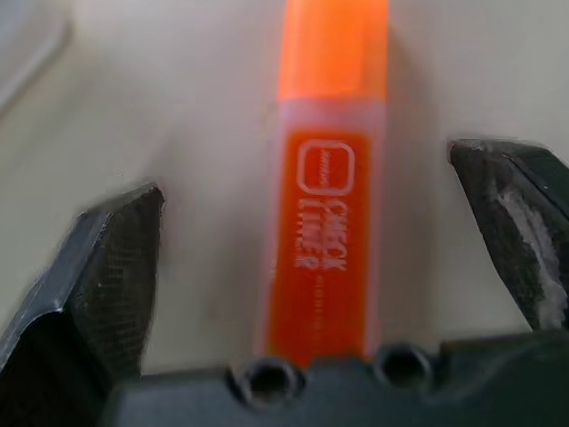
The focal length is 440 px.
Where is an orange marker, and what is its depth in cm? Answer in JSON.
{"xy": [319, 314], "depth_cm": 8.6}
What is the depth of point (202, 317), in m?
0.10
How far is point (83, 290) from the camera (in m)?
0.06
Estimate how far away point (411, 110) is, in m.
0.11
